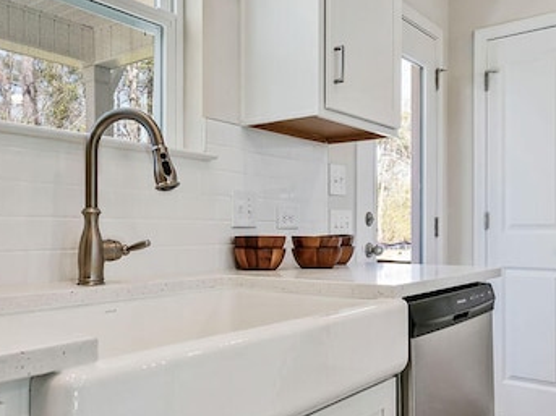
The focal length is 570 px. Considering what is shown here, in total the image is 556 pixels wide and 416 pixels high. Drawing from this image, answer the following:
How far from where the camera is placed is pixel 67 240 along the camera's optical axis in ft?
4.49

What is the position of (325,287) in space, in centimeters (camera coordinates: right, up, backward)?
(11, -19, -135)

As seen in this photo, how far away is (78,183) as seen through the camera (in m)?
1.40

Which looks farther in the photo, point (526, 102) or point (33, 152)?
point (526, 102)

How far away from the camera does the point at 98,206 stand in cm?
134

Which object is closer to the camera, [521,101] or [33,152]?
[33,152]

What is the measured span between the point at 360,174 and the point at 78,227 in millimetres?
1407

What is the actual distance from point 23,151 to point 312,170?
1.16 meters

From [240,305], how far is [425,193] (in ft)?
5.98

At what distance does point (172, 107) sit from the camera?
5.84 feet

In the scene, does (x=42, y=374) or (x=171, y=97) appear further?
(x=171, y=97)

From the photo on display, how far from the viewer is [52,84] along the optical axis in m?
1.45

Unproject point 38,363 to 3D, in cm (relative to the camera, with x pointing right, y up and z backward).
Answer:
(-24, -16, -56)

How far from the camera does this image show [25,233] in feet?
4.21

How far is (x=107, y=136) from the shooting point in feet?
4.99

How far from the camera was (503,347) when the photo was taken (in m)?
2.98

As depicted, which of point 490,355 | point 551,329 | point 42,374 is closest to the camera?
point 42,374

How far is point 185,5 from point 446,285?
3.86 ft

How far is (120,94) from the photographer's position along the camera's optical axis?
1641 mm

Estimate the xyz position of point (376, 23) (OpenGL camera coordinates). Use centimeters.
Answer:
(34, 65, -202)

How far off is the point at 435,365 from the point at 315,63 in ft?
3.13

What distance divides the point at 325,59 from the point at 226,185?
50 cm

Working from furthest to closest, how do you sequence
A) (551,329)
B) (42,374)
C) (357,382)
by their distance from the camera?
1. (551,329)
2. (357,382)
3. (42,374)
